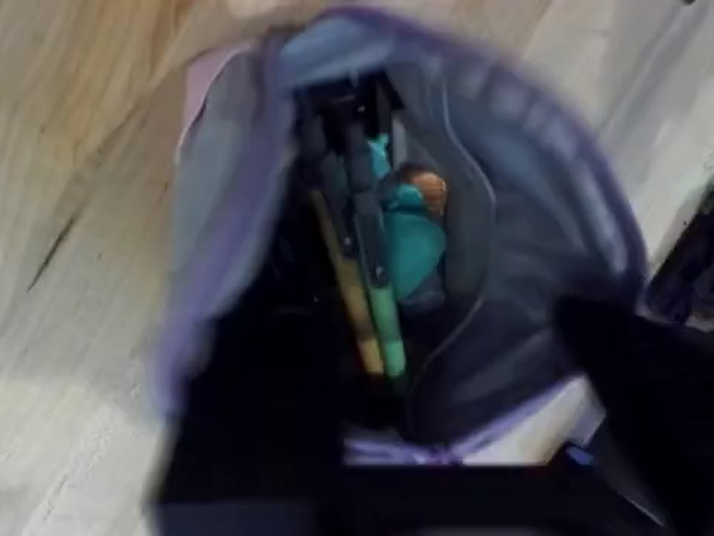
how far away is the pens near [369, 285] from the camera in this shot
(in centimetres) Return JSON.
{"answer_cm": 21.6}
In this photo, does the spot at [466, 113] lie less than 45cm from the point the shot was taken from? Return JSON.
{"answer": true}
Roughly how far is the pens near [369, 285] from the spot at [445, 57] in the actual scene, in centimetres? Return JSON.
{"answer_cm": 8.8}
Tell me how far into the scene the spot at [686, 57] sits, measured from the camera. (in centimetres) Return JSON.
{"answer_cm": 34.5}
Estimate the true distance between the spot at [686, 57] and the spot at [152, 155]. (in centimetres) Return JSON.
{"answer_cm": 32.7}
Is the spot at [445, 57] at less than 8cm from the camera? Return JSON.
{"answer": false}
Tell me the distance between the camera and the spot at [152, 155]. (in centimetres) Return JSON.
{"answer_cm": 19.0}
